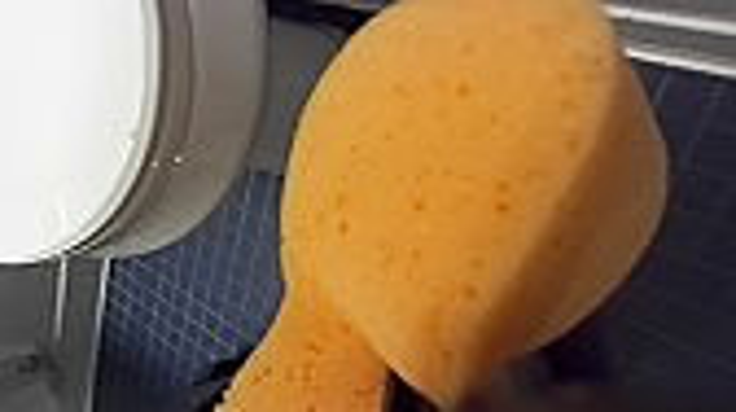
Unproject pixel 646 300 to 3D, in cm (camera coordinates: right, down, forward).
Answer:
(36.9, 11.6, 48.5)

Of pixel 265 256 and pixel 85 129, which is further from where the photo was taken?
pixel 265 256

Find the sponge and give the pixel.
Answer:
(470, 199)

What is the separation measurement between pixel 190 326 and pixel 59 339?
40.8 cm

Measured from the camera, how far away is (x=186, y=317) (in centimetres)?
91.9

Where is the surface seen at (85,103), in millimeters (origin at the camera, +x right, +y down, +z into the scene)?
(-162, -63, 227)

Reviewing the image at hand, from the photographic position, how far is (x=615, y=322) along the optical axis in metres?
0.504

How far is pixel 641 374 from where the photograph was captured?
0.494 m

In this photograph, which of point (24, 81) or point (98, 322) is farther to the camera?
point (98, 322)

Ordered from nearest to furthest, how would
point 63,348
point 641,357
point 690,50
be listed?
point 690,50 < point 641,357 < point 63,348

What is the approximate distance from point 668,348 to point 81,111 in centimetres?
65.6

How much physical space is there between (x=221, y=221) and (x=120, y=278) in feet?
1.401

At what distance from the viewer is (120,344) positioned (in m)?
1.057

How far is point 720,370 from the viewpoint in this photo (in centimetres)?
45.9

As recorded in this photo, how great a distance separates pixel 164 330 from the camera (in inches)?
37.97

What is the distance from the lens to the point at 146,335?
1.000 meters

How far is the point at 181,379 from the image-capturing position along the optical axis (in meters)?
0.951

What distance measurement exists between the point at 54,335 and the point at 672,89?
4.514 ft
